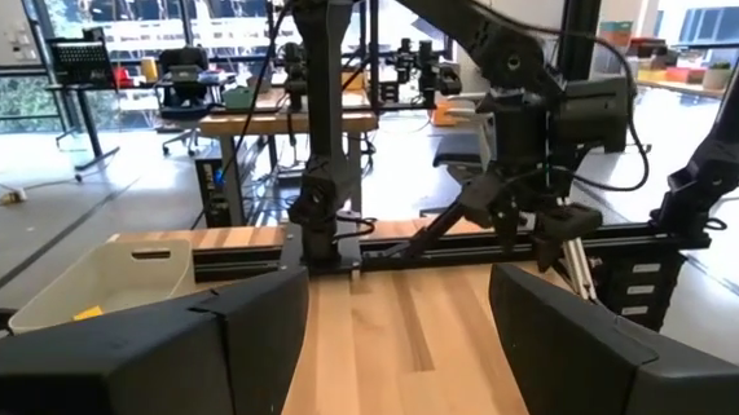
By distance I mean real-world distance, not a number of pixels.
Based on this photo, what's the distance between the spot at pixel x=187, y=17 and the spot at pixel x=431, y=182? 2.6 metres
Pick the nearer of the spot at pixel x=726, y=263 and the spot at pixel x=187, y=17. the spot at pixel x=726, y=263
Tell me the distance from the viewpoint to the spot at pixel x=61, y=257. 2.2 metres
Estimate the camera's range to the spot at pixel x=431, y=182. 2.9 metres
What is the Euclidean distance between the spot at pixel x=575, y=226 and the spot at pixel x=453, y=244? 0.3 metres
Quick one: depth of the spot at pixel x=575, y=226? 0.4 metres
